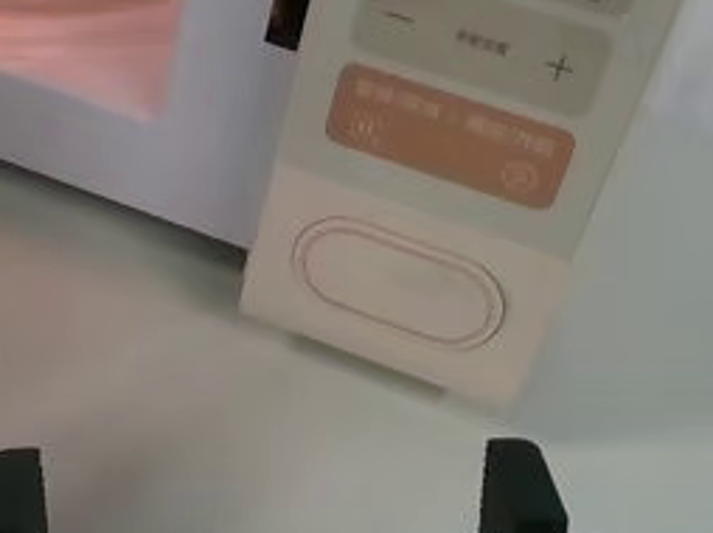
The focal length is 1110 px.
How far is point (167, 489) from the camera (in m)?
0.273
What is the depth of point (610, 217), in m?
0.440
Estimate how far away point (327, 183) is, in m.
0.291
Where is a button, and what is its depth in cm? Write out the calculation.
Pixel: (428, 293)
Edges: (295, 246), (504, 320)
Span in pixels = √((504 − 295)² + (320 − 246)²) = 222 px
Physical span ≈ 5.8 cm
Depth = focal length × physical span ÷ span in pixels = 1110 × 5.8 ÷ 222 = 29.0 cm
